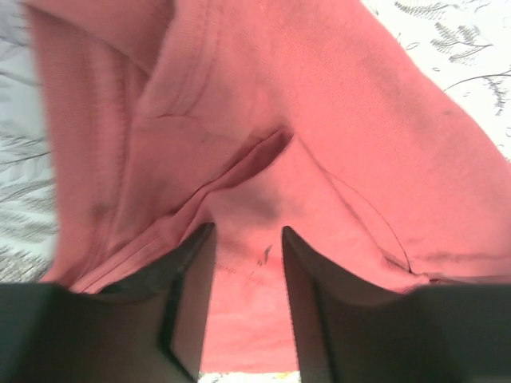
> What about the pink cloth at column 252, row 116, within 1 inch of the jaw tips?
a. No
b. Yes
a
